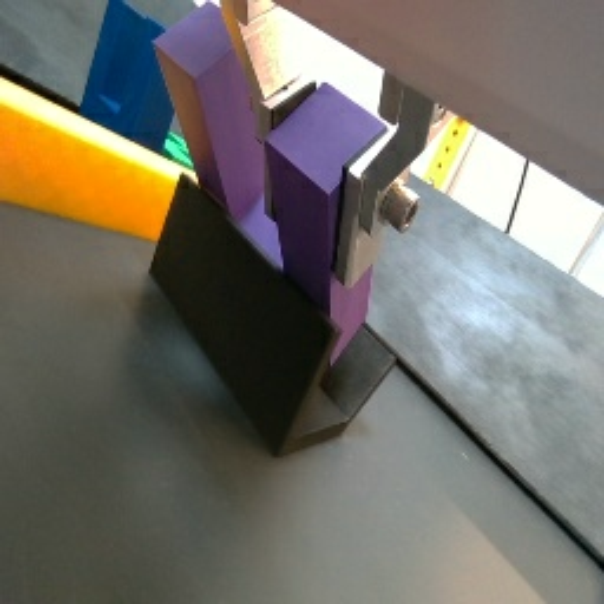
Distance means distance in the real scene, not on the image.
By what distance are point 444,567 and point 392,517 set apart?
2.6cm

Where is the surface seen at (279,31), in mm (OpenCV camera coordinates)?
(-5, -68, 122)

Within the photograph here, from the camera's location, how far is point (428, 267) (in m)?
0.418

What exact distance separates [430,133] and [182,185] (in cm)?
14.4

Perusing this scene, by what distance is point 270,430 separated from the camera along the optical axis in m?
0.159

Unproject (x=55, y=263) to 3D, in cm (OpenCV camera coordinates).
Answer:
(-11.1, -1.5, 17.0)

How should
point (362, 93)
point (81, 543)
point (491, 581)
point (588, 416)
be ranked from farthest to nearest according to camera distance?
point (362, 93) > point (588, 416) > point (491, 581) > point (81, 543)

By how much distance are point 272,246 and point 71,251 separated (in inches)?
4.01

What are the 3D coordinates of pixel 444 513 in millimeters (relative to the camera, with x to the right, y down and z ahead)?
(82, 85, 200)

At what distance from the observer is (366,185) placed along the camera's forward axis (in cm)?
11.1

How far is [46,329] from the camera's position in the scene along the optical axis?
13.5 cm

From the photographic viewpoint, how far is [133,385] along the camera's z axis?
139 millimetres

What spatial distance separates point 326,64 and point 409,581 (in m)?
0.721

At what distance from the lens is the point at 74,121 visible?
0.209 meters

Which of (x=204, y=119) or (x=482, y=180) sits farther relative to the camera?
(x=482, y=180)

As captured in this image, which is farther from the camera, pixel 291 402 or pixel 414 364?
pixel 414 364

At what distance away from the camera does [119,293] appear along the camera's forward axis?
7.17 inches

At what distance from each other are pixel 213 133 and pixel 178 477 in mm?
106

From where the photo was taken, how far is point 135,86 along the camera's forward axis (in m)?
0.302

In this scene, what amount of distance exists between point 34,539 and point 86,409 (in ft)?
0.127

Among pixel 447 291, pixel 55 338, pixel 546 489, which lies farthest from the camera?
pixel 447 291

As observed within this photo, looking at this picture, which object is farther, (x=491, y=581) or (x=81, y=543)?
(x=491, y=581)

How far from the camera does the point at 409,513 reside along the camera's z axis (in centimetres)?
18.0
